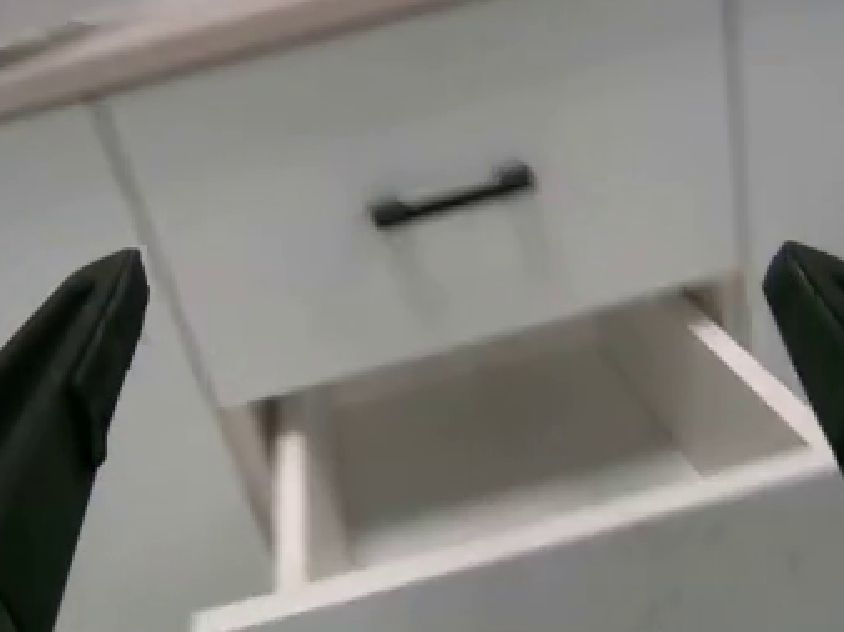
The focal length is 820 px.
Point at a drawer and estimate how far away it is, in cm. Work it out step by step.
Pixel: (560, 78)
Edges: (163, 253), (726, 107)
Size in the image = sqrt((726 - 163)**2 + (253 - 107)**2) = 582 px
Real size ~ 36.9 cm
Depth = focal length * real size / size in the image = 820 * 36.9 / 582 = 52.0 cm
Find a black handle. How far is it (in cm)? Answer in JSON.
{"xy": [393, 213], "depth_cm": 50.4}
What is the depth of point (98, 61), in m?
0.446
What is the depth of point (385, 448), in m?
0.761
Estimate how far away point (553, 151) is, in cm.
51.8
